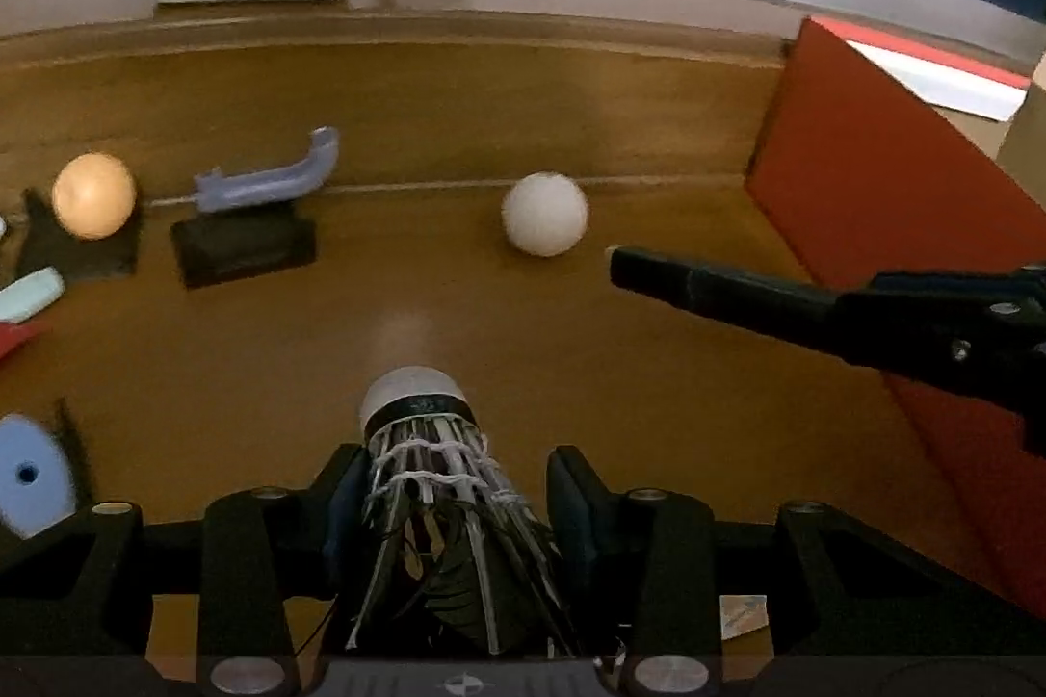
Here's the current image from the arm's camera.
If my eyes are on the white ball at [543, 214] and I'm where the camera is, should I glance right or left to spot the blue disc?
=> left
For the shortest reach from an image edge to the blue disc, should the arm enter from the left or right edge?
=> left
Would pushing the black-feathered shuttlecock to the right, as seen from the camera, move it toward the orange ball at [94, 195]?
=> no
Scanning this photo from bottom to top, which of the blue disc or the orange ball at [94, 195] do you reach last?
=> the orange ball
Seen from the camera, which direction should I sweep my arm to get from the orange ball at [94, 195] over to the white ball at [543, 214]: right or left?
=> right
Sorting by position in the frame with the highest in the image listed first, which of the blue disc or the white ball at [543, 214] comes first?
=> the white ball
